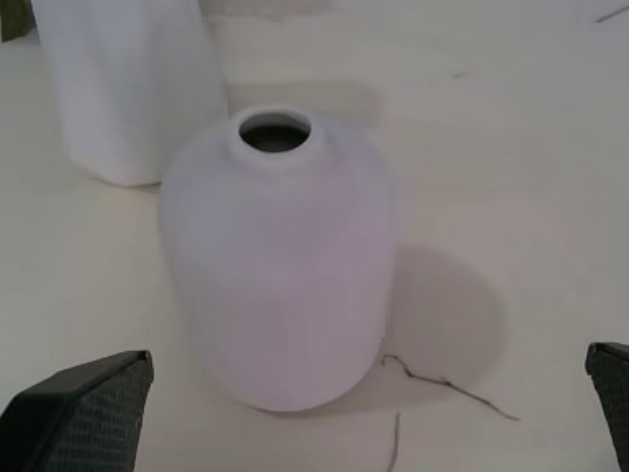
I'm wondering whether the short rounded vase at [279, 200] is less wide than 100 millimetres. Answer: Yes.
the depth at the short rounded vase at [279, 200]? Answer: 6.9 inches.
